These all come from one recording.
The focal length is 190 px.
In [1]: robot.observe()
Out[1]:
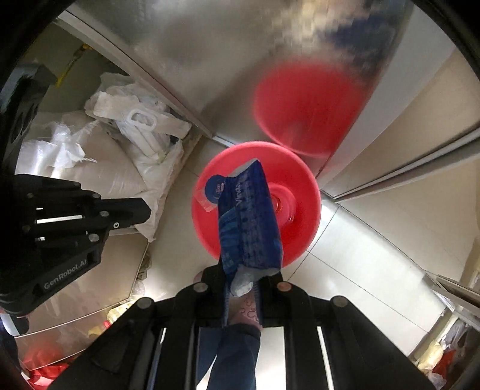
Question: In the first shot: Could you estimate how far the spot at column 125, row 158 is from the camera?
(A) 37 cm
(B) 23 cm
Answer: (A) 37 cm

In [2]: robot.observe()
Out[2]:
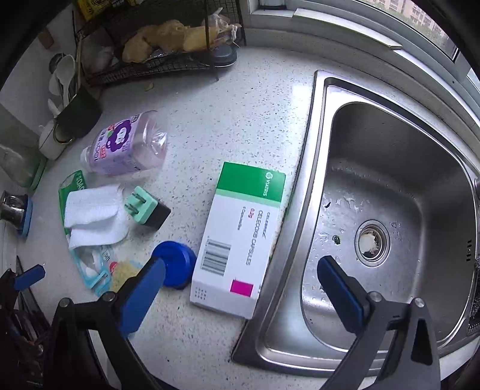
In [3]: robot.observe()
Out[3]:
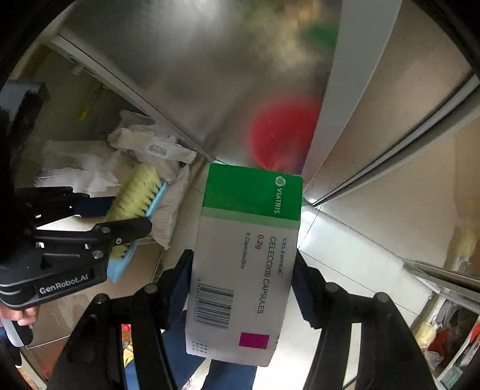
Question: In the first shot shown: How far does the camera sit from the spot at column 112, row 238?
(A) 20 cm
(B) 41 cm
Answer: (B) 41 cm

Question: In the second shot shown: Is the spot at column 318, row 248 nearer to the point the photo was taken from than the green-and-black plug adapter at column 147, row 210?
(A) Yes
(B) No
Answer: (B) No

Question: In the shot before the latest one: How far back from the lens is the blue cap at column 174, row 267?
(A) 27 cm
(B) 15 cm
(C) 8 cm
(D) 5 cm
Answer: (B) 15 cm

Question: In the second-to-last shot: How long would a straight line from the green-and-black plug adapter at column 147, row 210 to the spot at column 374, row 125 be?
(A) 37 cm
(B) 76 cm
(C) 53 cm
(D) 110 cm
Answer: (A) 37 cm

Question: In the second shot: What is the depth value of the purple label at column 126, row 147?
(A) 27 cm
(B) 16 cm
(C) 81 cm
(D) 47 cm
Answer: (B) 16 cm

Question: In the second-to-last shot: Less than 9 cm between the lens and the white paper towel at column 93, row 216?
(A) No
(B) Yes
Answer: (A) No

